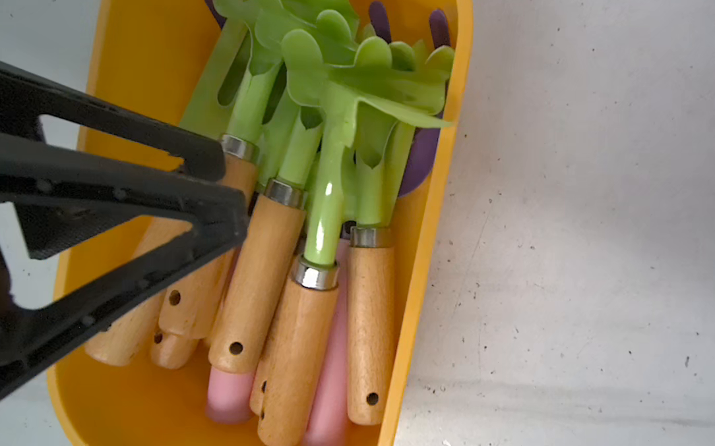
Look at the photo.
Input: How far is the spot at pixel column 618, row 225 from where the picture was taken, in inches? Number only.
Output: 8.0
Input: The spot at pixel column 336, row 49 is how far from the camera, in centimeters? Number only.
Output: 20.6
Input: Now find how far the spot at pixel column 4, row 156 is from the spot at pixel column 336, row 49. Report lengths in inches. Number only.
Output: 5.1
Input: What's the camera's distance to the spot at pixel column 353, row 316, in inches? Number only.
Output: 8.3
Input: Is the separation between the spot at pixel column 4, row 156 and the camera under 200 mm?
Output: Yes
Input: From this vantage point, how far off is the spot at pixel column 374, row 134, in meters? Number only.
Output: 0.205
